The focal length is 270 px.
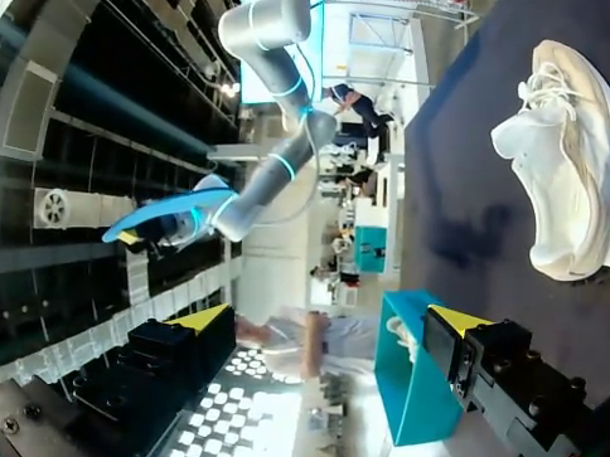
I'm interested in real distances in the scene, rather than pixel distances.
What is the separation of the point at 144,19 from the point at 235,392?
8.945 meters

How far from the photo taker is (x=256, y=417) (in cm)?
587.4

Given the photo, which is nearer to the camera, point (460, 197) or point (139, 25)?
point (460, 197)

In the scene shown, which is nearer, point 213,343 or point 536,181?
point 213,343

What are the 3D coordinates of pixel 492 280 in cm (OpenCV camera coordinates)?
(34.2, 10.3, 39.9)

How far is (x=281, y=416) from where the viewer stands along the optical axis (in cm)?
587.8

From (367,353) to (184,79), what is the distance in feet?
20.005

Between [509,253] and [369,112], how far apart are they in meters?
3.419

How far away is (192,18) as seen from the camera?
4002 millimetres

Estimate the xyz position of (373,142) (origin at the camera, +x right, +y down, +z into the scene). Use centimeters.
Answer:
(103.1, -129.6, 380.0)

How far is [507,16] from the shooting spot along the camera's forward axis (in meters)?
0.252

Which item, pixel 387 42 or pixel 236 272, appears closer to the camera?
pixel 387 42

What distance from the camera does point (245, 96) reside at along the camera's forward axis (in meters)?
1.905

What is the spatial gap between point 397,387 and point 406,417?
28.6cm

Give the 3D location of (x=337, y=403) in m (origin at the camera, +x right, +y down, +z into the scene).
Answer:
(0.740, 4.766, 6.064)

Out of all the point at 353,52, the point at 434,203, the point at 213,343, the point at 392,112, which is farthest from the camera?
the point at 392,112

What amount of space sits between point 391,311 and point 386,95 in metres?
4.016

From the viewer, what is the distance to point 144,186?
481.4 cm

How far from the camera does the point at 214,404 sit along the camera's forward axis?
237.15 inches

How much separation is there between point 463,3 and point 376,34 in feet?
5.026

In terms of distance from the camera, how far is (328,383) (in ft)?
20.921

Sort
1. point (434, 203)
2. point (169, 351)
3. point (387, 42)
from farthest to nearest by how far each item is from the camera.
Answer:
point (387, 42)
point (434, 203)
point (169, 351)

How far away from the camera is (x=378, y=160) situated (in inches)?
159.40
